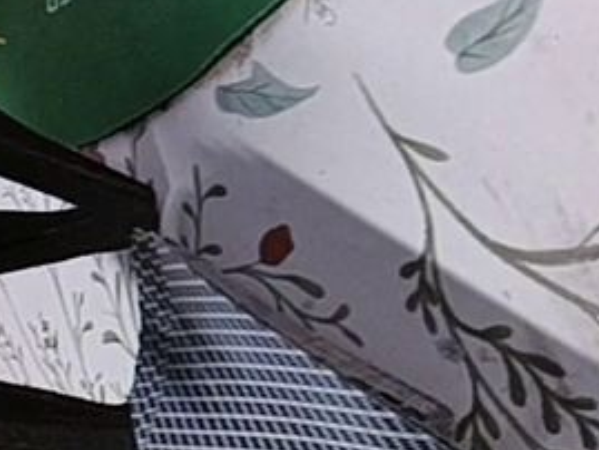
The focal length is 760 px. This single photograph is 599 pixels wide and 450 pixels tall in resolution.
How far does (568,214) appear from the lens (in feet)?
0.355

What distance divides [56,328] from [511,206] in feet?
0.574

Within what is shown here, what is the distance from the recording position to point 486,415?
0.402 feet

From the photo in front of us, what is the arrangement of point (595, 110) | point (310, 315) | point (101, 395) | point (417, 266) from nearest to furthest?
1. point (595, 110)
2. point (417, 266)
3. point (310, 315)
4. point (101, 395)

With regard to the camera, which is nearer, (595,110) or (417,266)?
(595,110)

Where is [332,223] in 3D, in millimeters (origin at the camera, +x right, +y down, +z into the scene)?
(6, 0, 144)

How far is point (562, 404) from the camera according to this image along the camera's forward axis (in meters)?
0.112

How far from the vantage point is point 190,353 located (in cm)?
15.9

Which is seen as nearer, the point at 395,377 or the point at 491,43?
the point at 491,43

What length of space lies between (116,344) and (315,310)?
0.280ft

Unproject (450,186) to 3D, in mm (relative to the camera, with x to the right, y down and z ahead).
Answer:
(25, -6, 123)

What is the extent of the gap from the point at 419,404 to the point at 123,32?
122 mm

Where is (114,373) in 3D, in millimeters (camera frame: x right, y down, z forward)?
(-55, 43, 216)

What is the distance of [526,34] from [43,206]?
181mm

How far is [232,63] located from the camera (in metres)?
0.162

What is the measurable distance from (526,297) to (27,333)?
0.202 m

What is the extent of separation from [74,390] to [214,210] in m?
0.105

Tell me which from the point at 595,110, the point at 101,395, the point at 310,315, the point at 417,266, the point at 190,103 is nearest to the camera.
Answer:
the point at 595,110

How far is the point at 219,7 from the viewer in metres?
0.161

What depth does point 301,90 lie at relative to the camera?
147 millimetres

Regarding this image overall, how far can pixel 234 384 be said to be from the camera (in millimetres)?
149

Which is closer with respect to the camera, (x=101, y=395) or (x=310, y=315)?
(x=310, y=315)

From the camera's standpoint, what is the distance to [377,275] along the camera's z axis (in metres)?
0.137
